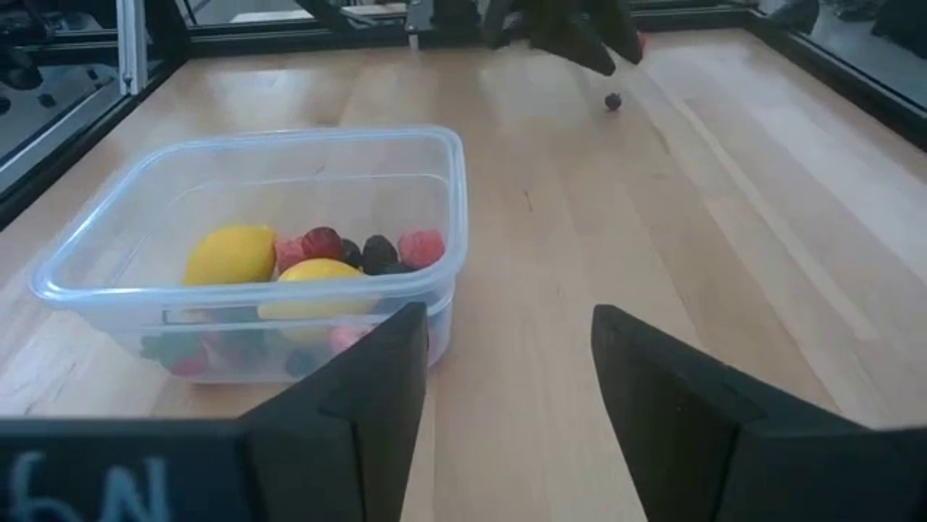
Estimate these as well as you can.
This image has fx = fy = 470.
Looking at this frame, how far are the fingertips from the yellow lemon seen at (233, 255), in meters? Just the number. 0.203
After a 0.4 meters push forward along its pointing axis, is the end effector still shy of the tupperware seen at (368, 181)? No
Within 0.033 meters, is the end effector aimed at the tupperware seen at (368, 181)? No
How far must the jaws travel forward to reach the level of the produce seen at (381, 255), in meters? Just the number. 0.157
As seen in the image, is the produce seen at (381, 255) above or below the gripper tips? Above
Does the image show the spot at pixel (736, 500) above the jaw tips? No
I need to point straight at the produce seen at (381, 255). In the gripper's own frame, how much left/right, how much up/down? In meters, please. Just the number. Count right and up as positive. (-0.058, -0.035)
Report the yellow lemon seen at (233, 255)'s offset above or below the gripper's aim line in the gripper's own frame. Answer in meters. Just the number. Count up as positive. -0.031
